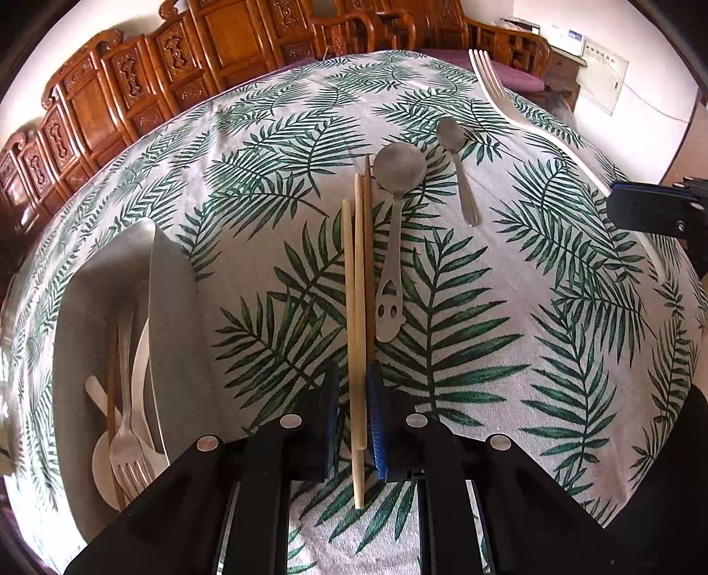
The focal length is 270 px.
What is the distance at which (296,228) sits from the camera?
18.8cm

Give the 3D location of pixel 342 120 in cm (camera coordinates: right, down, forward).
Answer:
(-1.3, -20.9, 26.5)

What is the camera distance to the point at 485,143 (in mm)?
227

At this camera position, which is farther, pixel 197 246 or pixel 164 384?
pixel 197 246

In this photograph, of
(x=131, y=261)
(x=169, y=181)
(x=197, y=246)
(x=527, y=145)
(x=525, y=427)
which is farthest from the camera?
(x=169, y=181)

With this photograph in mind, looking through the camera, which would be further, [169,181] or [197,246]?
[169,181]

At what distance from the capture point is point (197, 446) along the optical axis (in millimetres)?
64

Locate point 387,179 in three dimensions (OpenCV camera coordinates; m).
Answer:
(0.027, -0.096, 0.199)

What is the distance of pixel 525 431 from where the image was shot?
112mm

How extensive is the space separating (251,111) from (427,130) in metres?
0.272

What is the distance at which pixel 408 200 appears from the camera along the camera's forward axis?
192 millimetres

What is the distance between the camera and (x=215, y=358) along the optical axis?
14.9cm

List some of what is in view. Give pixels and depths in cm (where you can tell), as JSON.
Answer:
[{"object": "metal fork", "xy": [126, 425]}, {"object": "white fork", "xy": [513, 111], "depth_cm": 9.2}, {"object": "leaf-print counter", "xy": [509, 332], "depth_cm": 13.9}, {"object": "chopsticks", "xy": [359, 310], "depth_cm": 14.7}, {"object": "grey holder", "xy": [173, 310], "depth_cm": 12.7}, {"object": "smaller metal spoon", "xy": [460, 173], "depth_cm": 20.4}]

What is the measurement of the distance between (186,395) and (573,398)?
20.9cm

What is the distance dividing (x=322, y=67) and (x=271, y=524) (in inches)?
25.60

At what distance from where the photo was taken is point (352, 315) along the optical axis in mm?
148

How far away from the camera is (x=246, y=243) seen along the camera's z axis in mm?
188

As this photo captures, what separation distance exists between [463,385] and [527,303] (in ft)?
0.224
